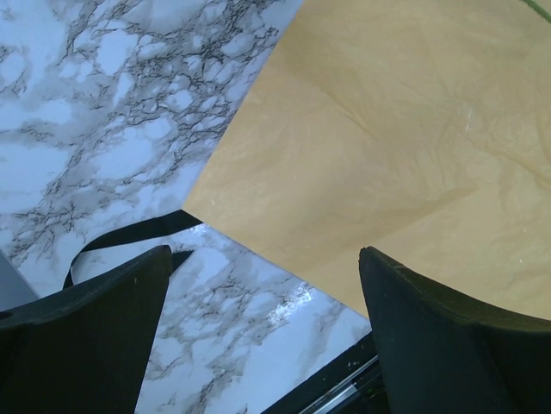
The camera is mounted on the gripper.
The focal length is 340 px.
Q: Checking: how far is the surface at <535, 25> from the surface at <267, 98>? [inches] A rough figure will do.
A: Around 13 inches.
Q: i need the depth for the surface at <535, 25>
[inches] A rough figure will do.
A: Around 15 inches.
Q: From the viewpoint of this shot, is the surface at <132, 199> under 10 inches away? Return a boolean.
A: False
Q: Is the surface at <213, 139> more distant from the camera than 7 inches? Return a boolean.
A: True
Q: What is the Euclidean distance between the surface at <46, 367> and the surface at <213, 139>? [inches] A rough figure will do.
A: Around 14 inches.
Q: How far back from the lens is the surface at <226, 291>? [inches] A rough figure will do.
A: Around 16 inches.
